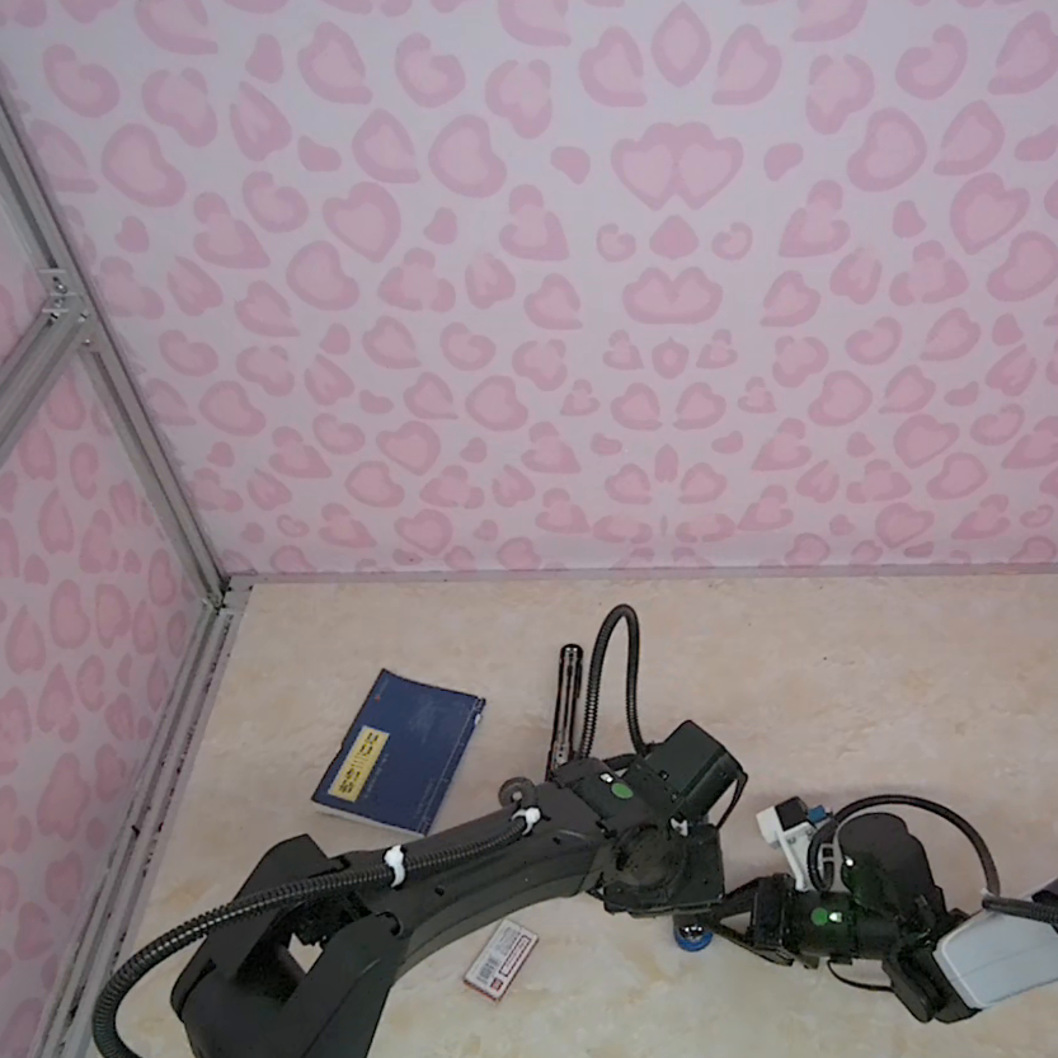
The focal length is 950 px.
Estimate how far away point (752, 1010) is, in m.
0.875
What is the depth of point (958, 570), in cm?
125.4
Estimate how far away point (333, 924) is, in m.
0.504
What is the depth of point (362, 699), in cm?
108.1
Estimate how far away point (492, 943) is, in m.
0.905
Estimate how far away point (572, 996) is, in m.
0.886
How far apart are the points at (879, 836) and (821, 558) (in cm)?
55.8
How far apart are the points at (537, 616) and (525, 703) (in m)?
0.137
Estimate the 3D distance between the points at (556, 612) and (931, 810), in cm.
51.7
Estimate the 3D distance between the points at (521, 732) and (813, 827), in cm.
35.2
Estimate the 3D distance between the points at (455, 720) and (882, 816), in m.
0.495
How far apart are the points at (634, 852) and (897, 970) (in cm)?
26.8
